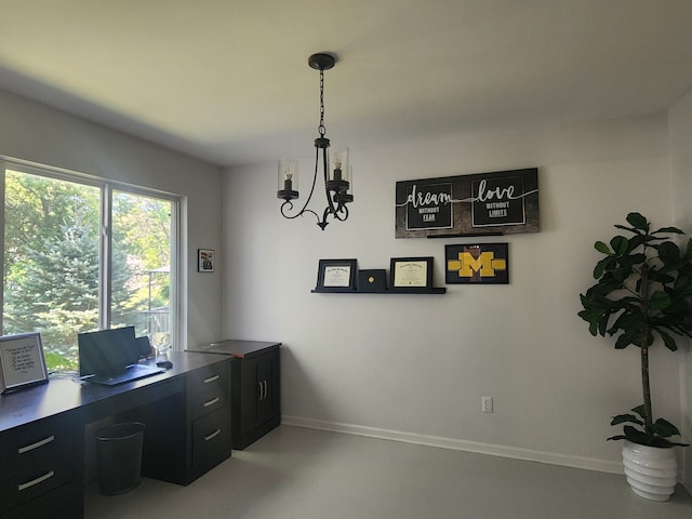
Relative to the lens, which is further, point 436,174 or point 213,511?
point 436,174

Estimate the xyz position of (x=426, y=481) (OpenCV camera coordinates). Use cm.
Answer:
(54, 148, 273)

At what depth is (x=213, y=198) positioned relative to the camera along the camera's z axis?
404 cm

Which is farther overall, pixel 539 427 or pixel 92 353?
pixel 539 427

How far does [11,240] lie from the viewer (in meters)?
2.47

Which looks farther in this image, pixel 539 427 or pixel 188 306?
pixel 188 306

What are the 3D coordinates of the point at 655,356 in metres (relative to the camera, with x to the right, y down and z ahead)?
(2.09, 0.65, 2.76)

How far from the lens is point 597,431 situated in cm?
289

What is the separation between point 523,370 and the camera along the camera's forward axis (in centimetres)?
306

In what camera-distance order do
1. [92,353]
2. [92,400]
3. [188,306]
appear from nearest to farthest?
1. [92,400]
2. [92,353]
3. [188,306]

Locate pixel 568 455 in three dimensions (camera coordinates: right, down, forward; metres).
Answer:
(1.60, 1.41, 2.95)

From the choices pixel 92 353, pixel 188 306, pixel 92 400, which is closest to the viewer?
pixel 92 400

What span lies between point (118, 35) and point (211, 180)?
2.23 metres

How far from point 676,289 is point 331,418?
2725mm

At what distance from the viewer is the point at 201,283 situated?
3855 millimetres

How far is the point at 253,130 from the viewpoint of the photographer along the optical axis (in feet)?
10.1

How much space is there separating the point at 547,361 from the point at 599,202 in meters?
1.20

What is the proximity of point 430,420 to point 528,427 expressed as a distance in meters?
0.72

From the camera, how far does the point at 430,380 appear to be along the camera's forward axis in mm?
3322

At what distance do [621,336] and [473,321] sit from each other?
962 mm

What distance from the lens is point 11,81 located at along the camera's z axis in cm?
226

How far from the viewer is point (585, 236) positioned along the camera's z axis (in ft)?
9.64

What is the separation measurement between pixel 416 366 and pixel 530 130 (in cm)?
203
